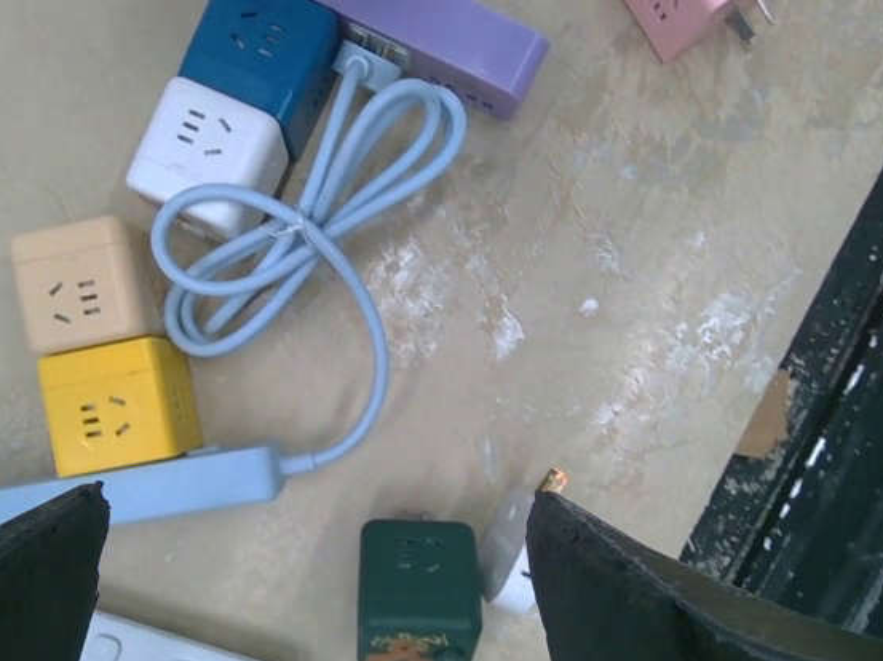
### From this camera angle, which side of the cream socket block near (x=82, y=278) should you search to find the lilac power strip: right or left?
right

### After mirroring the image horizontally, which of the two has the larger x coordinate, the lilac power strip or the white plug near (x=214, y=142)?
the white plug

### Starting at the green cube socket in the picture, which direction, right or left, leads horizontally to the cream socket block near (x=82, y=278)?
left

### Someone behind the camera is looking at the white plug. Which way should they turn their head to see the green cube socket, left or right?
right

